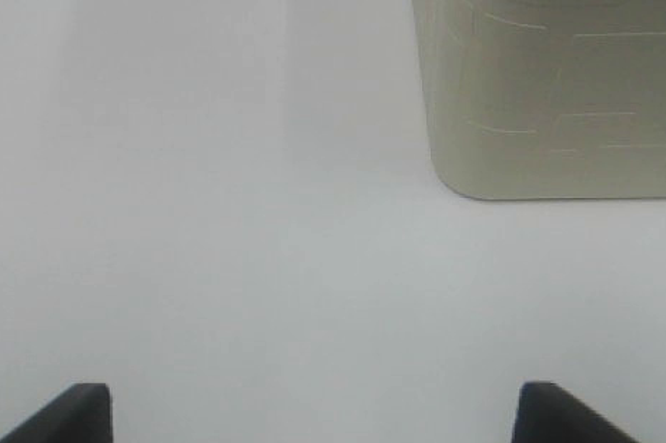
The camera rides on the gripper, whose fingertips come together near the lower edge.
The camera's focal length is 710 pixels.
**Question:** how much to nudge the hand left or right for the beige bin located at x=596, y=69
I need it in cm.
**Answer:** Just about 13.0cm to the right.

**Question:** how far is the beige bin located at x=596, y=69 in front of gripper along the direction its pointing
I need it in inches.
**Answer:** About 8.7in along the axis.

